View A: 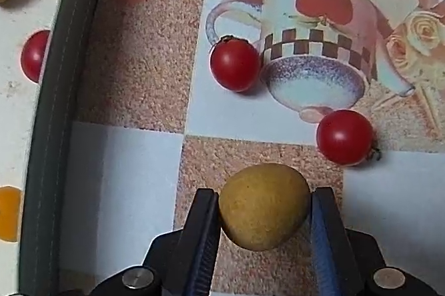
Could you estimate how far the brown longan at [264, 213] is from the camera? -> About 10.6 cm
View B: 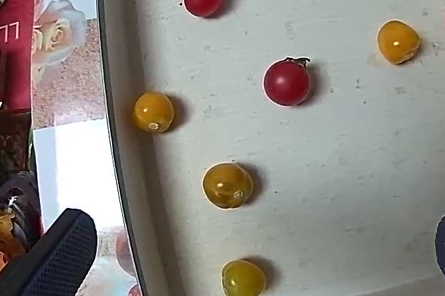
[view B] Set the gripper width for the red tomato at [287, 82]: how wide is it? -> About 2.4 cm
